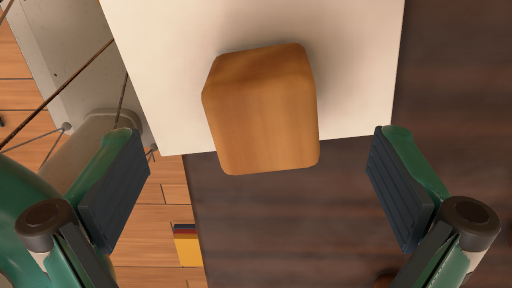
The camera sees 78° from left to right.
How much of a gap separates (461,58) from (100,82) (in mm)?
935

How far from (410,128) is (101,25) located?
0.841m

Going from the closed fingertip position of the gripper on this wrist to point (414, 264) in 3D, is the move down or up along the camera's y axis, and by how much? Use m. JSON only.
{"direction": "down", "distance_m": 0.027}

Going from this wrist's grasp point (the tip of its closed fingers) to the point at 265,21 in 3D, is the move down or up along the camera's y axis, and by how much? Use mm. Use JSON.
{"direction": "up", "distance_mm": 77}

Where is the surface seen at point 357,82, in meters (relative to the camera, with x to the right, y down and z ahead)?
(0.069, -0.042, 0.214)

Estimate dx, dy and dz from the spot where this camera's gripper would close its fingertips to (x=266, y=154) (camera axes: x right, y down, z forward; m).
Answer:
(0.006, 0.004, 0.040)

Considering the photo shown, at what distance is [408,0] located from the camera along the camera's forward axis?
19.5cm

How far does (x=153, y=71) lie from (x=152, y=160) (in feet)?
4.014

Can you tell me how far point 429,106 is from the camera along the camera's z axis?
23.7 cm

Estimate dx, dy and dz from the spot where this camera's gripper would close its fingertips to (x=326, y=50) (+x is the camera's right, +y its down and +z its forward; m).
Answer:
(0.045, -0.062, 0.066)

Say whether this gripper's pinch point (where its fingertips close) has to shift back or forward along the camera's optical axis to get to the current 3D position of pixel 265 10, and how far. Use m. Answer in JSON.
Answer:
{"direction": "forward", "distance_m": 0.053}

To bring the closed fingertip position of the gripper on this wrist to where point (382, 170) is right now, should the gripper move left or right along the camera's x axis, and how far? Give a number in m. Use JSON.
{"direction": "right", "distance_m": 0.048}

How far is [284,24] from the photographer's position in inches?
7.62

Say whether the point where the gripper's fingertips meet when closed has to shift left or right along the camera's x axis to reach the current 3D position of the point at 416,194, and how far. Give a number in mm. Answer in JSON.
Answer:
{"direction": "right", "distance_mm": 49}

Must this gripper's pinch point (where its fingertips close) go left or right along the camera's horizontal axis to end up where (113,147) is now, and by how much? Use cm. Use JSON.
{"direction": "left", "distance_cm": 5.3}

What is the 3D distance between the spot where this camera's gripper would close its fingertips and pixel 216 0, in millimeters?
103

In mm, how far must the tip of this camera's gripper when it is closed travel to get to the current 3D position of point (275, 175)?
148

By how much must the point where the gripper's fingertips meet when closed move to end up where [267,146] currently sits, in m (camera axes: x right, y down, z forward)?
(0.006, -0.001, 0.037)

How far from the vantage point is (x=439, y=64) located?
0.218 metres

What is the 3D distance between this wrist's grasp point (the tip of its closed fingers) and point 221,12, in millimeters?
100
